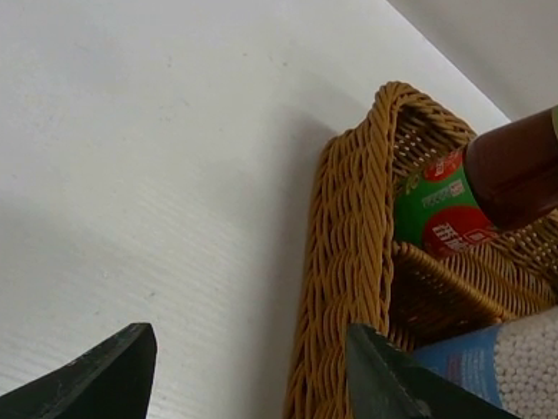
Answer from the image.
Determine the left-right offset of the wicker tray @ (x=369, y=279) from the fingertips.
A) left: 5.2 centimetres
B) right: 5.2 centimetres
B)

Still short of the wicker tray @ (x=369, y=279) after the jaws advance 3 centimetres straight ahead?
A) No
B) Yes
B)

